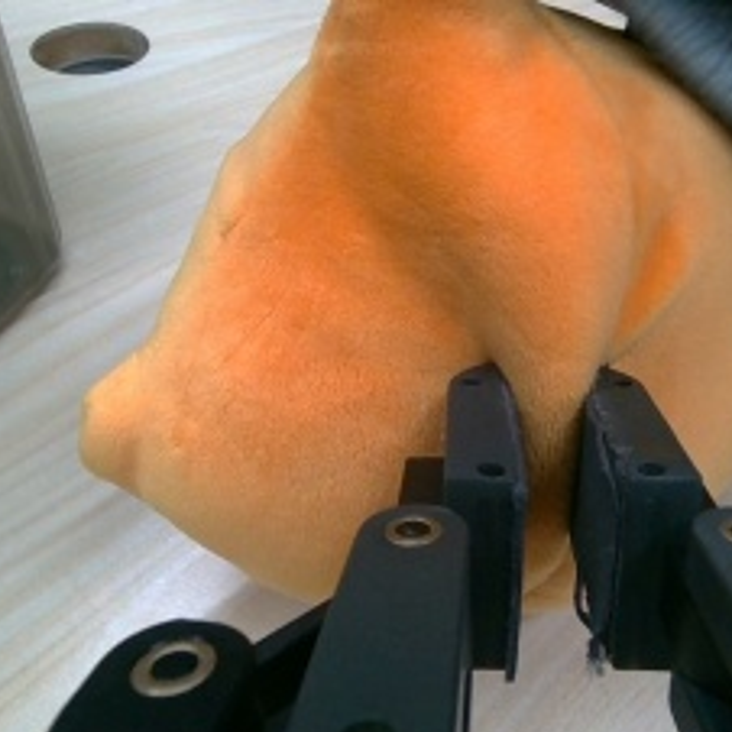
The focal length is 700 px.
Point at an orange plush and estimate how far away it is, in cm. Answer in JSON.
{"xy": [442, 257], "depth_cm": 9.2}
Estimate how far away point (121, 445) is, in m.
0.11
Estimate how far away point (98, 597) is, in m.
0.17
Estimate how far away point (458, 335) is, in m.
0.10
